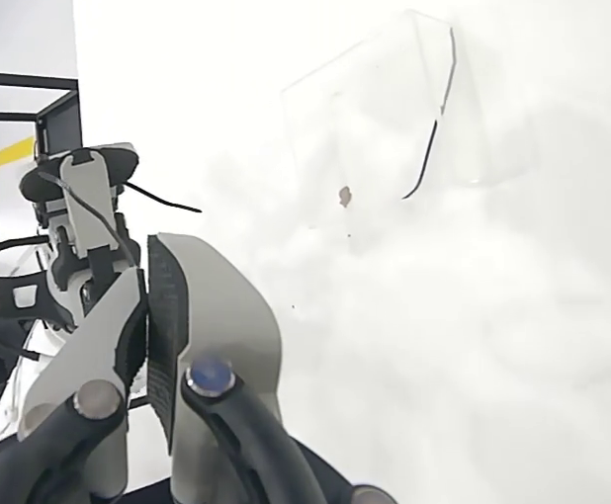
Query: Need depth of the point at [281, 29] from the camera. Use m.
Result: Depth: 0.363 m.
Query: From where this photo was taken, how far away is the point at [451, 480]? Use m.
Result: 0.323 m from the camera.
Query: how far is it the point at [358, 365] to the point at [427, 210]
Use m.
Result: Around 0.120 m.
Query: Depth comparison between the point at [358, 365] and the point at [467, 142]: which is farther?
Result: The point at [358, 365] sits farther back.
